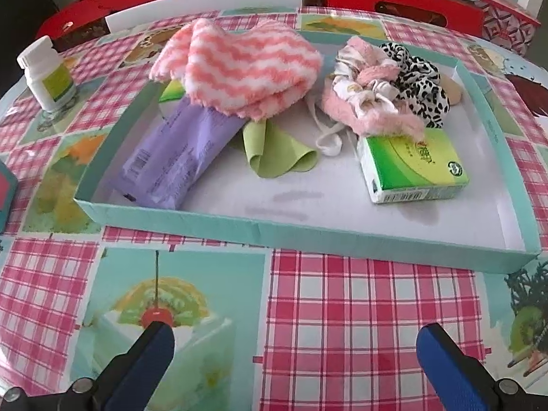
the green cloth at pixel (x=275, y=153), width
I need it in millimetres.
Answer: Close to 44 millimetres.
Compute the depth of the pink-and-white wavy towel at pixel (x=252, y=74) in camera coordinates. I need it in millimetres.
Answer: Roughly 163 millimetres from the viewpoint.
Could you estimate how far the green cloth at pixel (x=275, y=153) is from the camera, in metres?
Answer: The depth is 0.180 metres.
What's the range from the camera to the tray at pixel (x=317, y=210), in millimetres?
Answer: Approximately 168 millimetres.
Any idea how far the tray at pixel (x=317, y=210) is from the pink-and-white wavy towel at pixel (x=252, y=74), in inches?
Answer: Around 3.8 inches.
